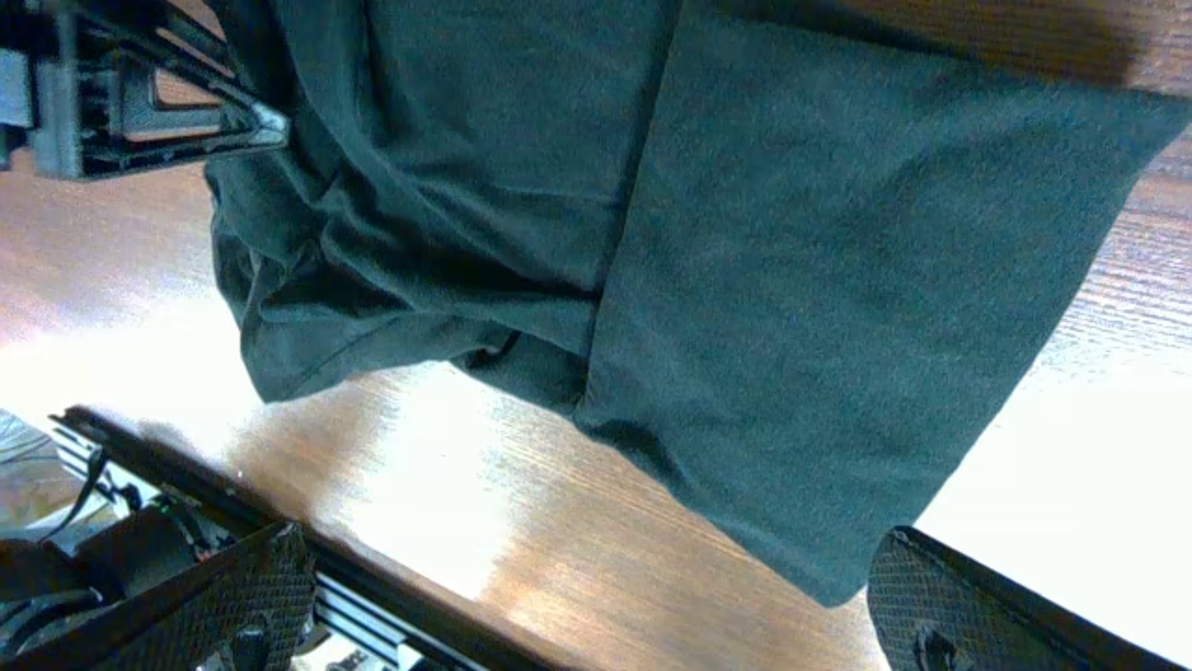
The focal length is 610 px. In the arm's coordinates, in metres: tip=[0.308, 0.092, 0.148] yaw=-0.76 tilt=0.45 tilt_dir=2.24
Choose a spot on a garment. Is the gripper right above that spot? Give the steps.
Garment: pixel (747, 243)
Where the gripper would land: (769, 300)
Offset right in the image ≈ -0.010 m
Offset up in the image ≈ 0.019 m
Image right, in the arm's axes = (cos(yaw), sin(yaw)) = (cos(-0.76), sin(-0.76)) = (0.725, -0.689)
Image up, in the arm's axes = (-sin(yaw), cos(yaw)) = (0.689, 0.725)
Move = offset right × image right + offset up × image up = -0.010 × (0.725, -0.689) + 0.019 × (0.689, 0.725) = (0.006, 0.021) m
Goal = tip + move = (0.308, 0.092) + (0.006, 0.021) = (0.314, 0.113) m
Distance to move = √(0.006² + 0.021²) = 0.022 m
Lined up (within 0.02 m)? 0.022 ≥ 0.02, so no
